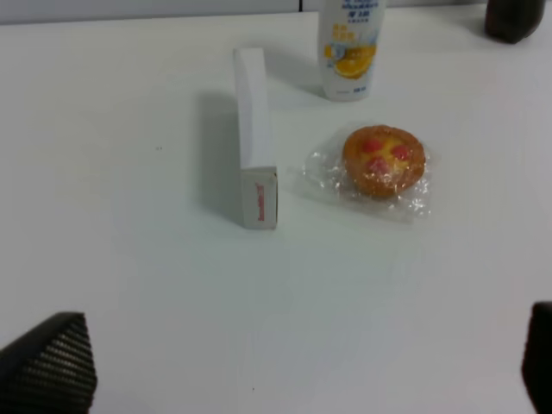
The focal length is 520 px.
Q: Tell me the distance from the viewpoint to the carton seen at [254, 133]. In centimetres, please. Reply in plain English.
A: About 42 cm.
Q: distance from camera to point [343, 359]? In centimetres, please. Reply in plain English.
A: Its depth is about 37 cm.
Q: Report the depth value at point [507, 398]. In centimetres, please. Reply in plain English.
A: Maybe 35 cm.
Q: camera to point [411, 74] distance pls
In centimetres, please. Reply in plain English.
A: It's 58 cm away.
Q: What is the direct line distance between point [507, 398] and the carton seen at [254, 133]? In centimetres, please. Reply in plain English.
A: I'd say 26 cm.
Q: What is the depth value of point [441, 21]? In centimetres, please. Reply in plain English.
A: It's roughly 64 cm from the lens.
Q: How far away does point [372, 84] sit from the point where this was shot? In centimetres, please. Reply in plain English.
A: Roughly 57 cm from the viewpoint.
